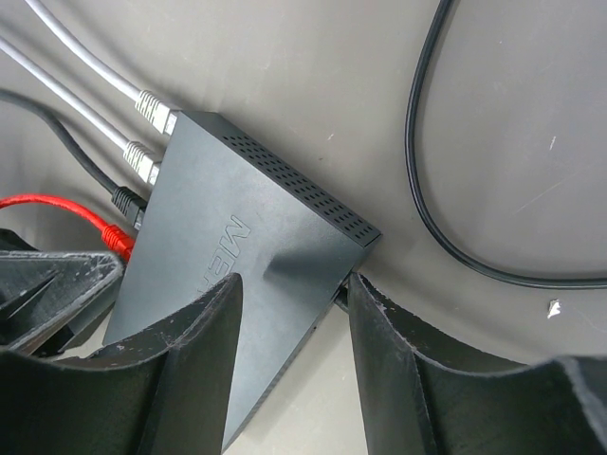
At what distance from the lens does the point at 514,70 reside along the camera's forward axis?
0.397 feet

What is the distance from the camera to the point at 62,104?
0.762 ft

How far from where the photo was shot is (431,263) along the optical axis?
0.484 ft

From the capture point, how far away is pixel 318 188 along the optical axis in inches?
6.27

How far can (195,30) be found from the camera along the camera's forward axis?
0.574ft

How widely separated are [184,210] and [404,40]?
0.114 m

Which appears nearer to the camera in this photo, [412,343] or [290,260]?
[412,343]

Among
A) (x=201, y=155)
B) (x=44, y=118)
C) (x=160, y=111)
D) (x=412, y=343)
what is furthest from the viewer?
(x=44, y=118)

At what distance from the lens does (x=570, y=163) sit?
0.392 feet

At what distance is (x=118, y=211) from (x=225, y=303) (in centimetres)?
15.3

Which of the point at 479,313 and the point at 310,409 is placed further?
the point at 310,409

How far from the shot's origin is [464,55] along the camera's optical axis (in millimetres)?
127

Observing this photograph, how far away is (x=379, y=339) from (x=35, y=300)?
0.196 metres

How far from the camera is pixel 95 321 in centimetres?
23.5

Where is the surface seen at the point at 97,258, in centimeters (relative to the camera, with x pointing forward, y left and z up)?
(20.1, 11.3, -1.5)

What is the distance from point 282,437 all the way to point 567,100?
205 millimetres

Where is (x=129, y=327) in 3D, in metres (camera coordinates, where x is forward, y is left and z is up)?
(0.207, 0.098, -0.054)

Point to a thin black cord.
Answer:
(414, 190)
